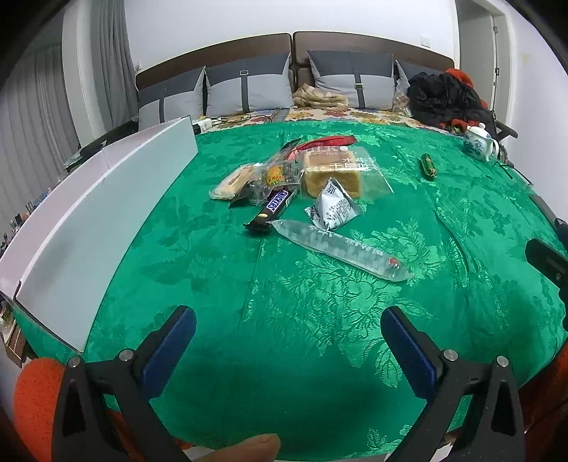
Depth estimate for the pale wafer packet at column 233, row 181, please.
In this image, the depth of the pale wafer packet at column 233, row 181 is roughly 12.1 in.
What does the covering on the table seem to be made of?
Shiny plastic or vinyl
What's the range from the camera to the small green candy at column 429, row 166?
From the viewpoint of this photo, the small green candy at column 429, row 166 is 12.5 in away.
What's the camera's distance to the bagged bread loaf at column 334, row 171?
The camera sees the bagged bread loaf at column 334, row 171 at a depth of 10.0 in.
If you measured straight from the pale wafer packet at column 233, row 181 to the green cloth at column 284, row 320 with a ruler, what would you get?
The green cloth at column 284, row 320 lies at a distance from the pale wafer packet at column 233, row 181 of about 8.7 in.
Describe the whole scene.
A table covered with a shiny green patterned cloth holds several wrapped food items, including what looks like bread in a clear bag and a silver packet. A large white box-like object stands along the left side, and a brown padded bench with grey cushions is at the far end. Two dark gripper fingers reach in from the bottom of the view.
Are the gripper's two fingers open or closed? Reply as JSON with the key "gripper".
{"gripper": "open"}
